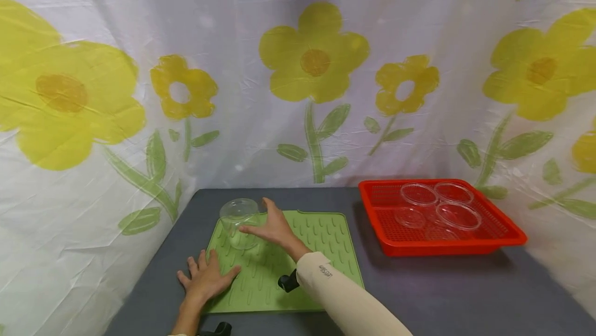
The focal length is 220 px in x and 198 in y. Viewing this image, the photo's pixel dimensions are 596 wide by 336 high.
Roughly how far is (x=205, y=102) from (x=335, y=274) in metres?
0.56

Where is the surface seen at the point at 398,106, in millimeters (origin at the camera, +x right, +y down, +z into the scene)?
(285, -204, 672)

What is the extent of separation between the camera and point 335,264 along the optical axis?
56.8 centimetres

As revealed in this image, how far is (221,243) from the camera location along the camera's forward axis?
25.06 inches

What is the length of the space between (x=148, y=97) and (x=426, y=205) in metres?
0.77

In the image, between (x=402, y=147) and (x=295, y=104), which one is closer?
(x=295, y=104)

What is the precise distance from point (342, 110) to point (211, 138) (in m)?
0.41

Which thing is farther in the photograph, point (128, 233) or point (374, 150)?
point (374, 150)

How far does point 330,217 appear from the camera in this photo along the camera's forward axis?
2.330ft

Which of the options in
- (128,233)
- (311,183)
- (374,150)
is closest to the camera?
(128,233)

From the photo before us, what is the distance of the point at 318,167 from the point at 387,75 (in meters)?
0.38

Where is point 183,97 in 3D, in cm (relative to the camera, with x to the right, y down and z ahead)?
(-32.0, -21.1, 59.9)

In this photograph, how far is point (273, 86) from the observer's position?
1.961ft

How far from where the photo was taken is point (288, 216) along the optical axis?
0.72 meters

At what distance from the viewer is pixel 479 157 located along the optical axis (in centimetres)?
73.4

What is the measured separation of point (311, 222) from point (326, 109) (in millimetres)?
380

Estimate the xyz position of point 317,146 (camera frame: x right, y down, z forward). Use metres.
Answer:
(0.049, -0.082, 0.753)

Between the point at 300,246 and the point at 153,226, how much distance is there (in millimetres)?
379

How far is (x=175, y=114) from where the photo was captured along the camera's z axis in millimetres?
622

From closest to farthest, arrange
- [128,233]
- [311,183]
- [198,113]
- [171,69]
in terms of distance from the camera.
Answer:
1. [128,233]
2. [171,69]
3. [198,113]
4. [311,183]

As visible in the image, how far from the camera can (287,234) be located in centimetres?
48.8

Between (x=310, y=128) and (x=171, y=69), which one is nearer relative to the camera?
(x=171, y=69)

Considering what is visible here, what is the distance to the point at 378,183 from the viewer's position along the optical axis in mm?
695
